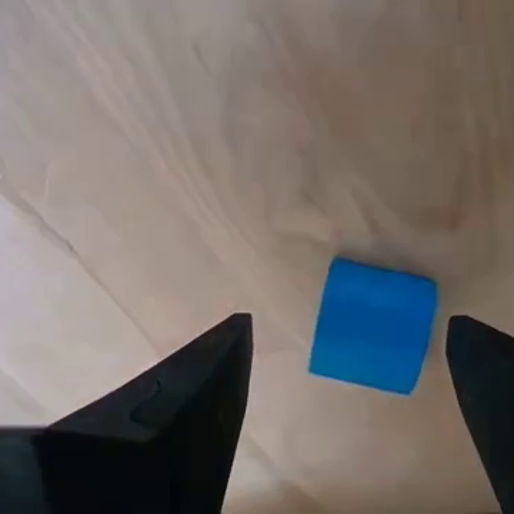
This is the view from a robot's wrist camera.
In this picture, how far from the camera is the blue block? (in millimetres) Roughly is fine. Reply in plain English. Answer: Somewhere near 116 mm.
how much do we translate the arm in the plane perpendicular to the gripper's axis to target the blue block
(in millimetres) Roughly is fine. Reply in plain English. Answer: It needs 6 mm right and 1 mm up.
